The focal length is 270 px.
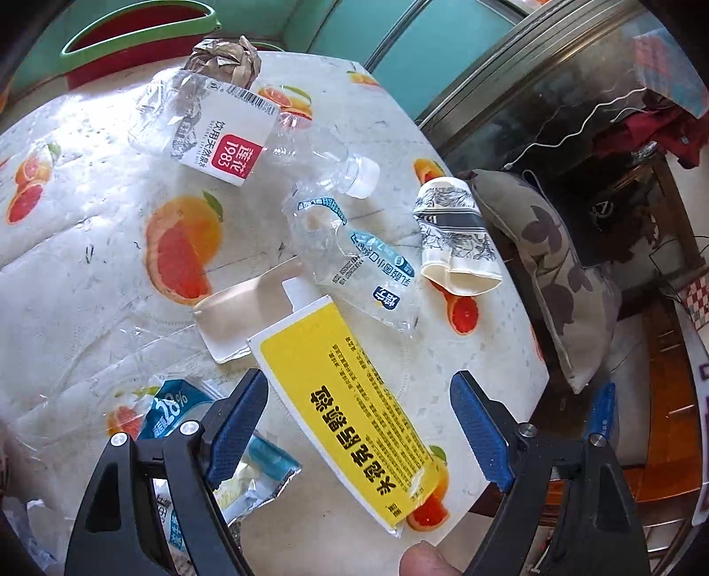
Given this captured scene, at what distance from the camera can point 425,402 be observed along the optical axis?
0.562 ft

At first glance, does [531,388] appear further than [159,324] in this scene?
Yes

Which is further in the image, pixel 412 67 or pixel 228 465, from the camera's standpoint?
pixel 412 67

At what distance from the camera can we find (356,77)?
26.9cm

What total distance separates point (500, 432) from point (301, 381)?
0.068 m

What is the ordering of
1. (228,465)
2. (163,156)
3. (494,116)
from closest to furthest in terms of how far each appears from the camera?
(228,465), (163,156), (494,116)

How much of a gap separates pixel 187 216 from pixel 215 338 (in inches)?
2.87

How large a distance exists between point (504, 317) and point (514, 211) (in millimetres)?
290

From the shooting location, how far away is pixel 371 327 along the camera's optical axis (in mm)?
169

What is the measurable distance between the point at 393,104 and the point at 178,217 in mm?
293

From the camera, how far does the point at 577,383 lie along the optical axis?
37.9cm

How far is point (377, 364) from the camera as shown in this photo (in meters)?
0.163

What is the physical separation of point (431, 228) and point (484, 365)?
0.123 metres

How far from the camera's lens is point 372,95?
26.6 centimetres

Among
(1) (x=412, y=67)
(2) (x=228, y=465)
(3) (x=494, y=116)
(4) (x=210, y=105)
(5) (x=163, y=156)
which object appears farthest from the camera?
(1) (x=412, y=67)

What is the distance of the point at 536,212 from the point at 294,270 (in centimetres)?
47.1

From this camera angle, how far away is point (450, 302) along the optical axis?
211mm

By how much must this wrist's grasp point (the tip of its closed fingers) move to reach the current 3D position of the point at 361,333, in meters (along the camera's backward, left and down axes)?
(-0.035, -0.003, -0.016)

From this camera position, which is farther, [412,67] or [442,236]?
[412,67]

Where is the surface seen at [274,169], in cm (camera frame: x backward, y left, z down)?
(-16.9, 5.5, -9.0)

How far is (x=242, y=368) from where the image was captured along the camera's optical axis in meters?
0.126

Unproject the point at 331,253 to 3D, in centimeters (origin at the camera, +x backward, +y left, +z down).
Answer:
(-16.8, 1.5, -2.9)

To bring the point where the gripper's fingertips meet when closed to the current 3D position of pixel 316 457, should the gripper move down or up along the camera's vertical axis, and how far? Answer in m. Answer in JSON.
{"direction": "down", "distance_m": 0.048}

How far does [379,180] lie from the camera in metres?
0.215

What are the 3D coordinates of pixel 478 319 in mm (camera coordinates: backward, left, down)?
(-223, -109, 18)

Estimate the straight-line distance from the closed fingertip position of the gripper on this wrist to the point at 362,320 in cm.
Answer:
4.5

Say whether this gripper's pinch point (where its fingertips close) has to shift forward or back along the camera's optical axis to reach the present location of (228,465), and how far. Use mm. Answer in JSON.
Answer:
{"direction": "back", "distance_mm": 62}
